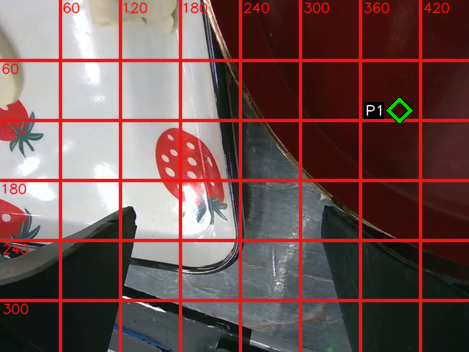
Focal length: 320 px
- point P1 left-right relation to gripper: Right
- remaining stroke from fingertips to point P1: 2.5 centimetres
